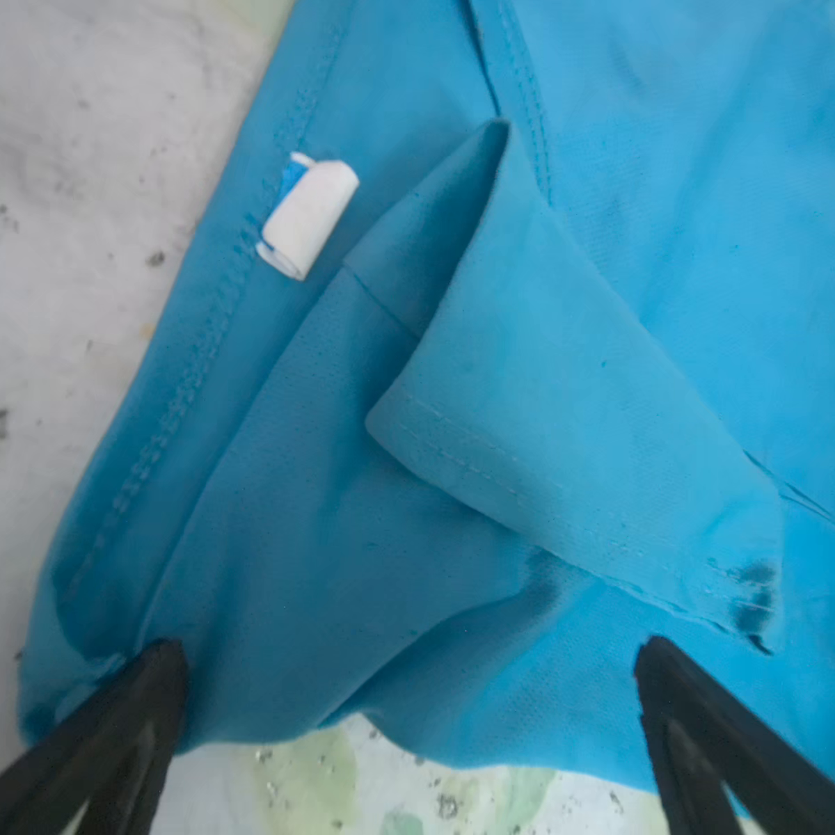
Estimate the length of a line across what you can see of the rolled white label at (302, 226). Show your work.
Real size ≈ 2.8 cm
Endpoints: (284, 275), (328, 161)
Size in pixels = sqrt((328 - 284)^2 + (275 - 161)^2) = 122 px
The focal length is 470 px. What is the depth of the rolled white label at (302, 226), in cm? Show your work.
Depth = focal length * real size / size in pixels = 470 * 2.8 / 122 = 10.8 cm
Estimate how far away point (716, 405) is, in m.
0.175
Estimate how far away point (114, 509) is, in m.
0.092
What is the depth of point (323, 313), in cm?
11.0
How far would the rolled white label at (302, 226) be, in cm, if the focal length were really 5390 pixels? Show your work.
Depth = focal length * real size / size in pixels = 5390 * 2.8 / 122 = 123.7 cm
